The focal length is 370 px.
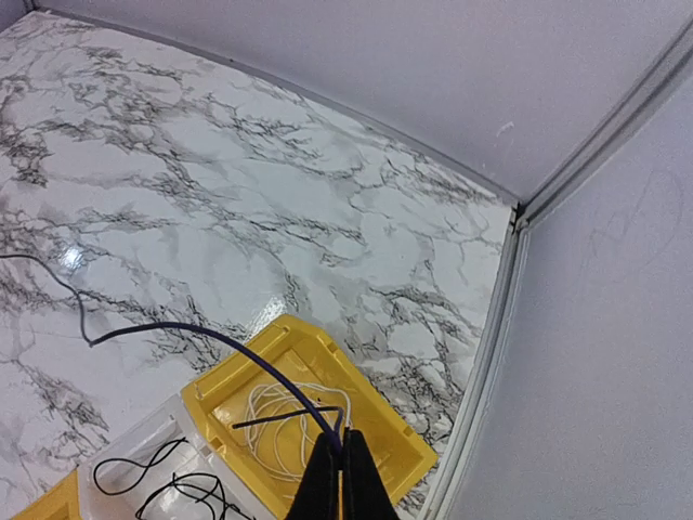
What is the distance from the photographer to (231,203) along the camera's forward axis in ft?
1.341

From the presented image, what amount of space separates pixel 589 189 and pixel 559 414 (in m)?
0.288

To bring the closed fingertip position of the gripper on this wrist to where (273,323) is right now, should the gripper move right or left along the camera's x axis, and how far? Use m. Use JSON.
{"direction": "left", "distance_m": 0.058}

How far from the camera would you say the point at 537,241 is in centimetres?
48.5

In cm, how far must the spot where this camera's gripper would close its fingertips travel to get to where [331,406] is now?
21.8

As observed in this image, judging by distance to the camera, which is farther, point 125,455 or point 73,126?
point 73,126

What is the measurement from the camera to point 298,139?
47.4 cm

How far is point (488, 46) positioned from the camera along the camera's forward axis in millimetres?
372

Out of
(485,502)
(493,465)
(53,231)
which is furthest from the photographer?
(53,231)

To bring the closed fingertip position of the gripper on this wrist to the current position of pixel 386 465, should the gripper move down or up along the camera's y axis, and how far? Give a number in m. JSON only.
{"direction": "down", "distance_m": 0.116}

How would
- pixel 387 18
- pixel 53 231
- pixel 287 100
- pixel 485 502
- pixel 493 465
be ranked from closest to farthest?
1. pixel 485 502
2. pixel 493 465
3. pixel 53 231
4. pixel 387 18
5. pixel 287 100

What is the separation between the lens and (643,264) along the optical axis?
254 mm

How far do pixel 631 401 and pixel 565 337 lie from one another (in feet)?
0.416

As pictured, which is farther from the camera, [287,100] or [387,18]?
[287,100]

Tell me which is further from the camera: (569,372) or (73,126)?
(73,126)

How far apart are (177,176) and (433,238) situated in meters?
0.319

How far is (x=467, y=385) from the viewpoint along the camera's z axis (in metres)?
0.368

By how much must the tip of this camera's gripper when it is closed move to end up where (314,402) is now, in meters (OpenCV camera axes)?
(-0.021, 0.071, 0.205)

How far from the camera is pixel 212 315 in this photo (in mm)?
348

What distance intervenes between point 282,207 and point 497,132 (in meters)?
0.309

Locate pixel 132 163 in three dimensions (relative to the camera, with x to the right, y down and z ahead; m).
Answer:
(-0.255, -0.116, 0.407)

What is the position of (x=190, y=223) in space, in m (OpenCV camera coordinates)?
(-0.161, -0.036, 0.387)

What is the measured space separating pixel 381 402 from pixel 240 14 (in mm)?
543

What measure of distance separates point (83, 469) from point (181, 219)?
0.274 m

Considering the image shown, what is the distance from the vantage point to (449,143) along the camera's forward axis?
51.5cm

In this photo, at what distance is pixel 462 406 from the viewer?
0.356 meters

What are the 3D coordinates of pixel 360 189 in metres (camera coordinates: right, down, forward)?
(0.028, -0.084, 0.456)
